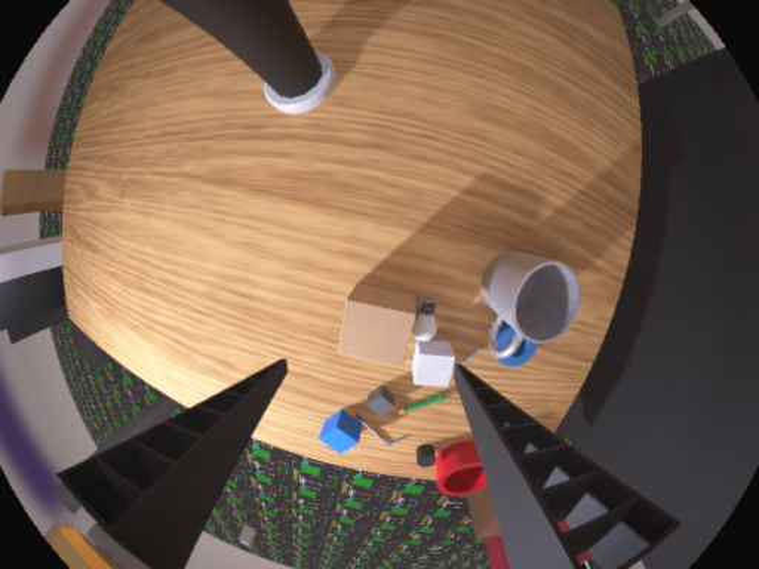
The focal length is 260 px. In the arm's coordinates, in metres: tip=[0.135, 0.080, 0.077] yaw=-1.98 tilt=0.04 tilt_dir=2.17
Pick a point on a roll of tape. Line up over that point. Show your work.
Roll of tape: at (521, 353)
Spot straight below the gripper: (379, 311)
Error right in the picture ~ 0.178 m
Error up in the picture ~ -0.073 m
Picture right, in the arm's axes = (cos(yaw), sin(yaw)) = (cos(-1.98), sin(-1.98)) = (-0.398, -0.917)
Picture up, in the arm's axes = (-sin(yaw), cos(yaw)) = (0.917, -0.398)
Move = error right * picture right + error up * picture up = 0.178 * (-0.398, -0.917) + (-0.073) * (0.917, -0.398) = (-0.138, -0.134) m
Goal = tip + move = (0.135, 0.080) + (-0.138, -0.134) = (-0.003, -0.054) m
Length of the move = sqrt((-0.138)**2 + (-0.134)**2) = 0.192 m
Already lined up (within 0.02 m)? 0.192 >= 0.02, so no
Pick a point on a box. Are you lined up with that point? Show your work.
Box: at (377, 325)
Spot straight below the gripper: (379, 311)
Error right in the picture ~ -0.003 m
Error up in the picture ~ -0.013 m
Picture right, in the arm's axes = (cos(yaw), sin(yaw)) = (cos(-1.98), sin(-1.98)) = (-0.398, -0.917)
Picture up, in the arm's axes = (-sin(yaw), cos(yaw)) = (0.917, -0.398)
Move = error right * picture right + error up * picture up = -0.003 * (-0.398, -0.917) + (-0.013) * (0.917, -0.398) = (-0.011, 0.008) m
Goal = tip + move = (0.135, 0.080) + (-0.011, 0.008) = (0.124, 0.088) m
Length of the move = sqrt((-0.011)**2 + 0.008**2) = 0.014 m
Lined up (within 0.02 m)? 0.014 < 0.02, so yes
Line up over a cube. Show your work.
Cube: at (433, 363)
Spot straight below the gripper: (379, 311)
Error right in the picture ~ 0.057 m
Error up in the picture ~ -0.069 m
Picture right, in the arm's axes = (cos(yaw), sin(yaw)) = (cos(-1.98), sin(-1.98)) = (-0.398, -0.917)
Picture up, in the arm's axes = (-sin(yaw), cos(yaw)) = (0.917, -0.398)
Move = error right * picture right + error up * picture up = 0.057 * (-0.398, -0.917) + (-0.069) * (0.917, -0.398) = (-0.086, -0.025) m
Goal = tip + move = (0.135, 0.080) + (-0.086, -0.025) = (0.049, 0.055) m
Length of the move = sqrt((-0.086)**2 + (-0.025)**2) = 0.090 m
Already lined up (within 0.02 m)? 0.090 >= 0.02, so no
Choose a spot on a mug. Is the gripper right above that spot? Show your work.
Mug: at (537, 298)
Spot straight below the gripper: (379, 311)
Error right in the picture ~ 0.187 m
Error up in the picture ~ 0.001 m
Picture right, in the arm's axes = (cos(yaw), sin(yaw)) = (cos(-1.98), sin(-1.98)) = (-0.398, -0.917)
Picture up, in the arm's axes = (-sin(yaw), cos(yaw)) = (0.917, -0.398)
Move = error right * picture right + error up * picture up = 0.187 * (-0.398, -0.917) + 0.001 * (0.917, -0.398) = (-0.074, -0.172) m
Goal = tip + move = (0.135, 0.080) + (-0.074, -0.172) = (0.061, -0.092) m
Length of the move = sqrt((-0.074)**2 + (-0.172)**2) = 0.187 m
Lined up (within 0.02 m)? 0.187 >= 0.02, so no
